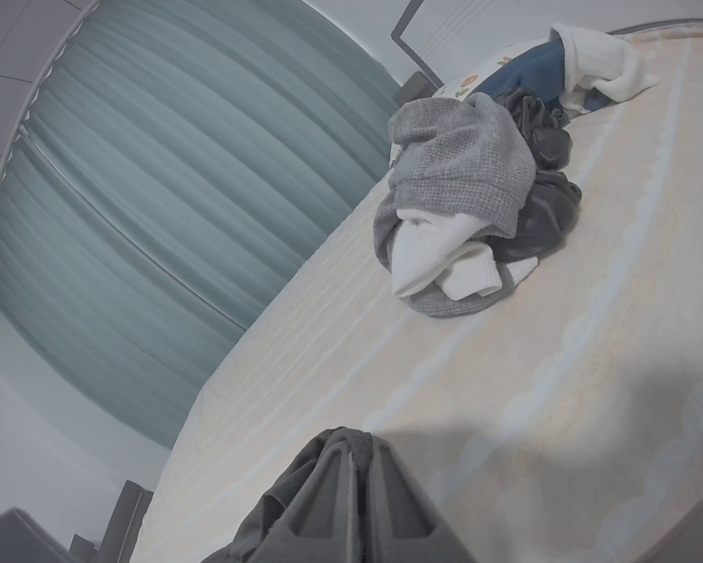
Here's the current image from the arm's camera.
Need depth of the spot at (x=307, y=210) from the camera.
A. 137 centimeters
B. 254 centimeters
A. 137 centimeters
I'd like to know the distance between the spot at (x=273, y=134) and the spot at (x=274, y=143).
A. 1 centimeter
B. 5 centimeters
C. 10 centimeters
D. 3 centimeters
B. 5 centimeters
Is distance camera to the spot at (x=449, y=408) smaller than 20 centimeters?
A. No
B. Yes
B. Yes
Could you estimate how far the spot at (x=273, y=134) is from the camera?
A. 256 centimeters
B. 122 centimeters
B. 122 centimeters
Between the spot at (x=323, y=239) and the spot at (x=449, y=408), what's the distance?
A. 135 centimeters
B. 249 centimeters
A. 135 centimeters
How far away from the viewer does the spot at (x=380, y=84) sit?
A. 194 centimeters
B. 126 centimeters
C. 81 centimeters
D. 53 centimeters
B. 126 centimeters
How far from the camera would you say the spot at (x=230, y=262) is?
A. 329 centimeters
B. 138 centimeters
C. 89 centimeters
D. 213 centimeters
B. 138 centimeters
